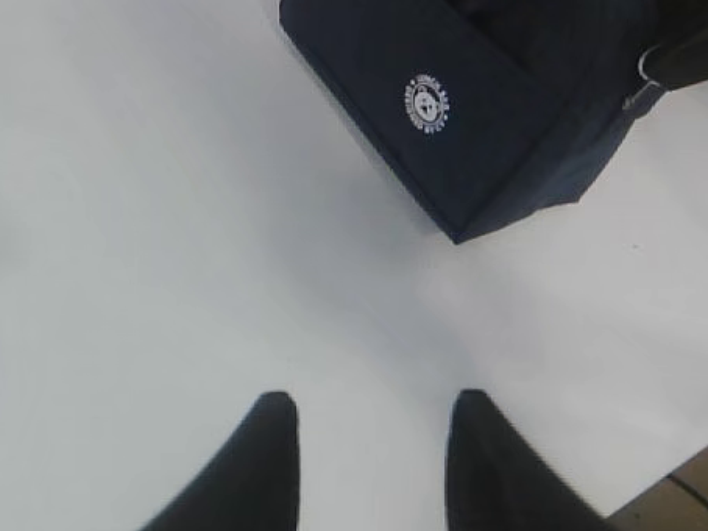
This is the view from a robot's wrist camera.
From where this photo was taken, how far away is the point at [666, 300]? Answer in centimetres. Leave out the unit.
52.8
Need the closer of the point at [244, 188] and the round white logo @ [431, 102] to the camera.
round white logo @ [431, 102]
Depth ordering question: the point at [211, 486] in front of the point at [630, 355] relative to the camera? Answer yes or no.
Yes.
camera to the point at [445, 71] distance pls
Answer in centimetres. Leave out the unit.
41.8
